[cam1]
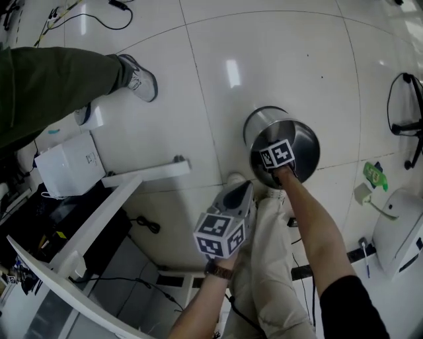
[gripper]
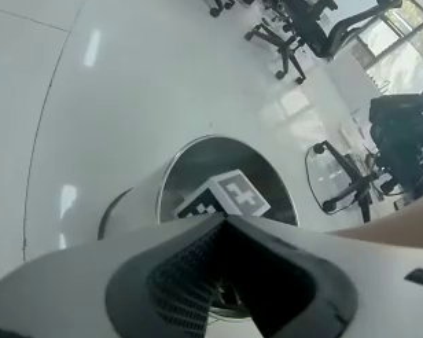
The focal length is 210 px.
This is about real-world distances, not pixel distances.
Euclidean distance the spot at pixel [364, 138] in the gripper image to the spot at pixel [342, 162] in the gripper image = 2.0 m.
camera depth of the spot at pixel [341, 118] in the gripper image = 2.1 m.
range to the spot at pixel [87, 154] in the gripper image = 0.4 m.
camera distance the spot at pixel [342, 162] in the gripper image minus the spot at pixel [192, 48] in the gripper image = 0.3 m.
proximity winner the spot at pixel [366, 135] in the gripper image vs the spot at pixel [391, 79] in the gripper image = The spot at pixel [366, 135] in the gripper image.
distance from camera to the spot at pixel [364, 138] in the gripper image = 2.5 m.
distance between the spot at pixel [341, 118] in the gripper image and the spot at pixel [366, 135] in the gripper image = 0.8 m.
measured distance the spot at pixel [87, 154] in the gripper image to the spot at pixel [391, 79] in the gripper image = 5.3 m.
